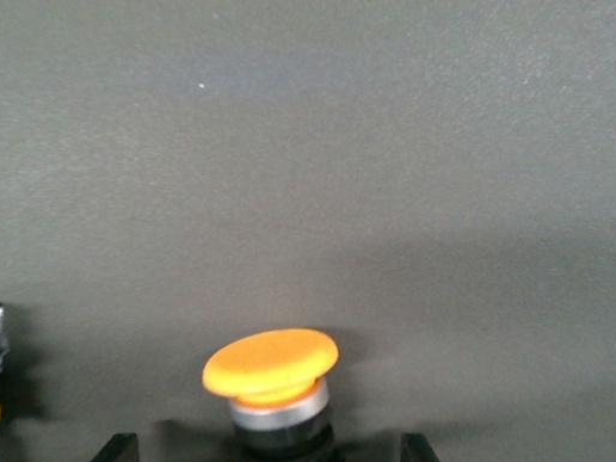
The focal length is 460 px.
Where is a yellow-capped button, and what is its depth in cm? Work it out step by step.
Position in the image: (270, 369)
Opposite edges: (204, 384), (337, 353)
Apparent size = sqrt((337 - 204)^2 + (384 - 353)^2) = 137 px
Physical size ≈ 4.0 cm
Depth = focal length * physical size / apparent size = 460 * 4.0 / 137 = 13.4 cm
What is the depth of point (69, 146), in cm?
14.4
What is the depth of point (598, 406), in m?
0.149
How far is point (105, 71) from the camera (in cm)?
14.0
